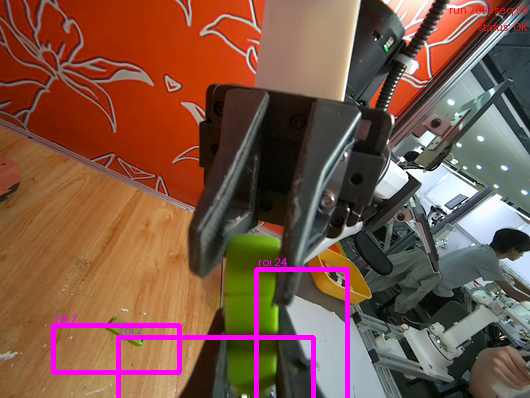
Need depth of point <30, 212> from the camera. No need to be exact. Its depth is about 0.37 meters.
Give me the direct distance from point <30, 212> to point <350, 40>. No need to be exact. ~0.54 meters
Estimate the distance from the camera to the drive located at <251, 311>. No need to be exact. 0.08 meters from the camera.
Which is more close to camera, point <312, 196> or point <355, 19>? I'd say point <312, 196>.
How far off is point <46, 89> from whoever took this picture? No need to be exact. Point <46, 89> sits about 0.49 meters away.
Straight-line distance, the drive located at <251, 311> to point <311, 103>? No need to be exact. Roughly 0.10 meters in a straight line.
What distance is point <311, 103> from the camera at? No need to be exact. 0.12 meters from the camera.
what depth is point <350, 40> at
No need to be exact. Maybe 0.12 meters.
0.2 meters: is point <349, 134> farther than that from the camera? No
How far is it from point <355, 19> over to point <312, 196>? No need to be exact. It comes to 0.10 meters.
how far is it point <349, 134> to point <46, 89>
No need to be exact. Roughly 0.72 meters in a straight line.
